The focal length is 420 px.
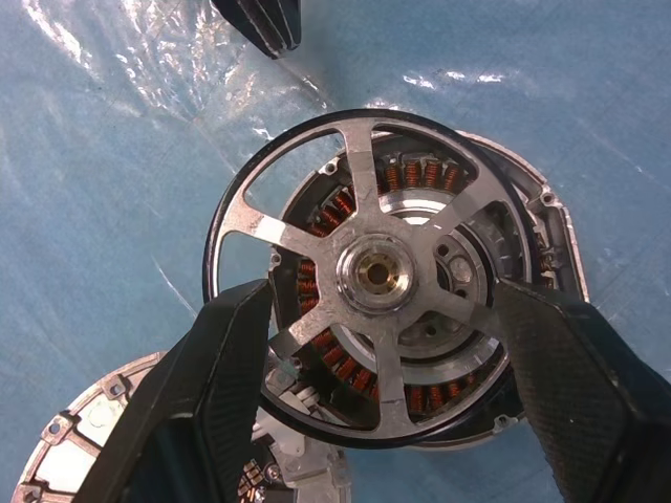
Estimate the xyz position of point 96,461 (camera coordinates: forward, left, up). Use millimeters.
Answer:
(56, 34, -28)

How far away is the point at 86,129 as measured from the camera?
8.15 inches

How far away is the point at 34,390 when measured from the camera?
22.4 centimetres

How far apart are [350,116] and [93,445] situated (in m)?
0.128

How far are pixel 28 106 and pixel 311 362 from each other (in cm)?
21.9

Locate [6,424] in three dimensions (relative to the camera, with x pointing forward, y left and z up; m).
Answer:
(0.230, 0.189, -0.095)

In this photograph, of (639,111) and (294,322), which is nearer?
(294,322)

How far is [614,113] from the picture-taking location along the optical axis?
0.461ft

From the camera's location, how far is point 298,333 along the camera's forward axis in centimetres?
11.2

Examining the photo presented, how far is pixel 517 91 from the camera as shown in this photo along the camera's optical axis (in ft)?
0.489

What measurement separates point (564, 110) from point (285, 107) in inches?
4.27

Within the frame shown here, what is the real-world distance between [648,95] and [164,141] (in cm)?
19.7

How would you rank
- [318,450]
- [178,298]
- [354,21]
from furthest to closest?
1. [178,298]
2. [354,21]
3. [318,450]

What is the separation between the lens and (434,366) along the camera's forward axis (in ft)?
0.377

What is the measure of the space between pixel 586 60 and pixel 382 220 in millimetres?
105

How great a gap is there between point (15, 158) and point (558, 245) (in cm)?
26.9

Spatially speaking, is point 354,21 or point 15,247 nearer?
point 354,21

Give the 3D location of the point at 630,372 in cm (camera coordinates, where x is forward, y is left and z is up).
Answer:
(6.4, -4.6, -1.8)

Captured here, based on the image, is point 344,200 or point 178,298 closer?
point 344,200

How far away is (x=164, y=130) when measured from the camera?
0.635 feet

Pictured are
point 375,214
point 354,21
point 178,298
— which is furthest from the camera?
point 178,298

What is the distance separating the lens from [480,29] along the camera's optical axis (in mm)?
152

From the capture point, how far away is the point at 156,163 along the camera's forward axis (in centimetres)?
19.5
